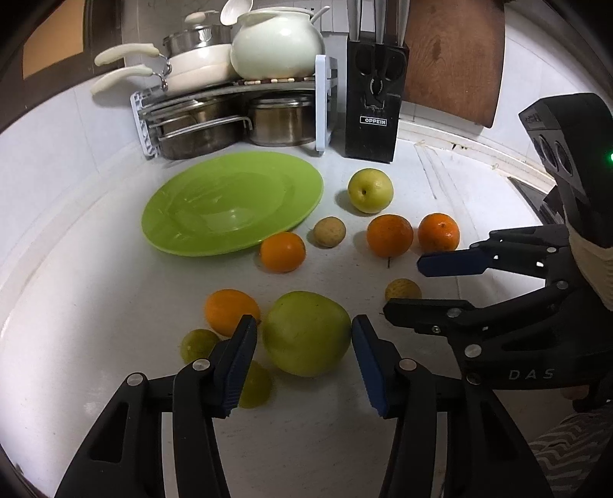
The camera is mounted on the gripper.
Find the depth of the surface at (131, 341). Round it.
Around 0.15 metres.
The surface at (327, 364): less than 0.07 metres from camera? (yes/no)
No.
Work out how far the surface at (353, 118) is from the camera's viewpoint. Round it.
Around 0.32 metres.
Let me know whether the surface at (420, 144) is farther from the camera than 0.23 metres. (yes/no)
Yes.
How far away from the viewer does the surface at (253, 417) sit? Round it.
Around 0.12 metres.
Please determine whether the surface at (292, 410) is closer to the camera than the surface at (297, 270). (yes/no)
Yes.
